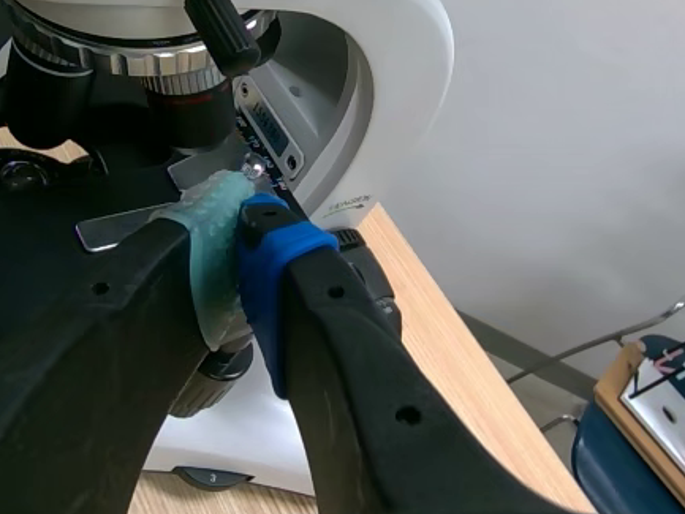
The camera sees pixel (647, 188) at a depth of 1235mm.
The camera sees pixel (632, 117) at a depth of 1136mm.
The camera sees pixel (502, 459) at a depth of 455mm.
